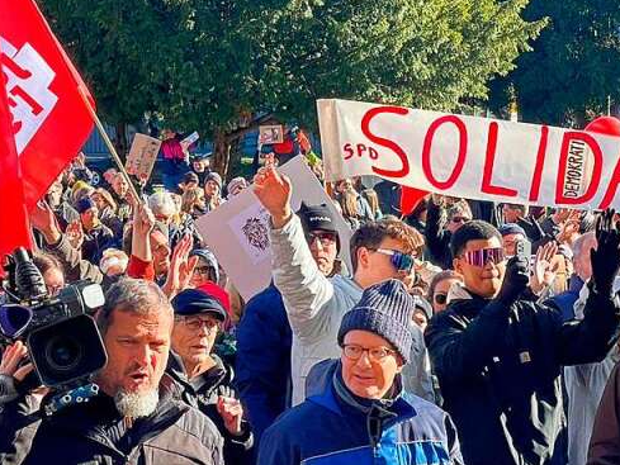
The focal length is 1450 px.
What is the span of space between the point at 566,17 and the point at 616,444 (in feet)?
103

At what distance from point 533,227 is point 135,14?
16.6 meters

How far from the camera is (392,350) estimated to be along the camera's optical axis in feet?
13.2

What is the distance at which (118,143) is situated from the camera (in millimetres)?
30744

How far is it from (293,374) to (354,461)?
1.50m

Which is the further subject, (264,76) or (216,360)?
(264,76)

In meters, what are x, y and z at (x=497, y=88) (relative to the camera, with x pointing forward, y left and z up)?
(36.29, -4.73, 3.65)

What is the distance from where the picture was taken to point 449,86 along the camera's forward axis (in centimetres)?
2910

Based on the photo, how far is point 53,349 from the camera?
10.5 ft

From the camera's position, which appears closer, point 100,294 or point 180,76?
point 100,294

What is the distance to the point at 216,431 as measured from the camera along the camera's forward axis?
3724 millimetres

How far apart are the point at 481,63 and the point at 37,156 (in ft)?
79.0

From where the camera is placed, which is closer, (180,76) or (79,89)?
(79,89)

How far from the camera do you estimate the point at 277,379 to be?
18.4 ft

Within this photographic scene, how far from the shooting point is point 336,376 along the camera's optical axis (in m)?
4.10

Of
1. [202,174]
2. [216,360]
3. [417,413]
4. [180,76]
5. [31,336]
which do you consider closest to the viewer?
[31,336]

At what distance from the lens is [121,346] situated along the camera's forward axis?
3503 mm

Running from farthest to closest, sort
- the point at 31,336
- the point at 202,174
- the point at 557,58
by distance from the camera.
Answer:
the point at 557,58, the point at 202,174, the point at 31,336

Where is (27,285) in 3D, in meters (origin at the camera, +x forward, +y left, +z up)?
(3.31, 0.63, -0.12)

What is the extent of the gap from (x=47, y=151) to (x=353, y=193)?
18.8 feet

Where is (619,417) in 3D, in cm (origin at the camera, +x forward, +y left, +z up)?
(492, -106, -64)

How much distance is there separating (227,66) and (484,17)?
19.8ft

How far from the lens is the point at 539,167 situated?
660cm
